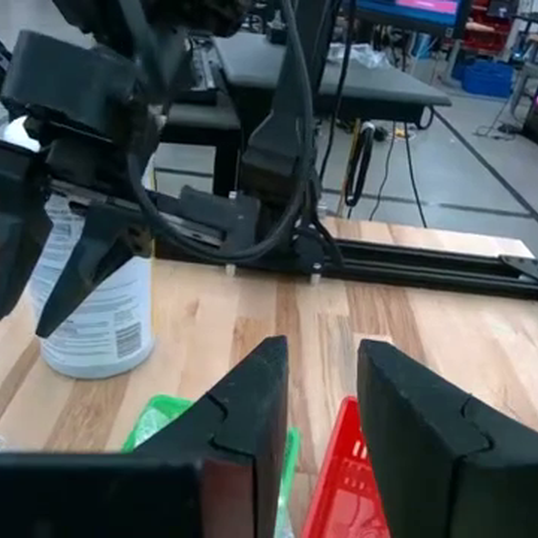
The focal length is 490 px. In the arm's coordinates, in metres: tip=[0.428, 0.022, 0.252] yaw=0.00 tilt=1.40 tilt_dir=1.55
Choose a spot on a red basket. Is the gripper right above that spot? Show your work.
Red basket: pixel (344, 516)
Where the gripper would land: below the image
Gap right in the image ~ 0.071 m
Gap up in the image ~ 0.131 m
Image right, in the arm's axes = (cos(yaw), sin(yaw)) = (cos(0.00), sin(0.00)) = (1.000, 0.000)
Image up, in the arm's axes = (-sin(yaw), cos(yaw)) = (0.000, 1.000)
Move = gap right * image right + gap up * image up = 0.071 * (1.000, 0.000) + 0.131 * (0.000, 1.000) = (0.071, 0.131) m
New position = tip + move = (0.428, 0.022) + (0.071, 0.131) = (0.499, 0.153) m
Length of the move = sqrt(0.071**2 + 0.131**2) = 0.149 m
Lined up (within 0.02 m)? 0.149 >= 0.02, so no
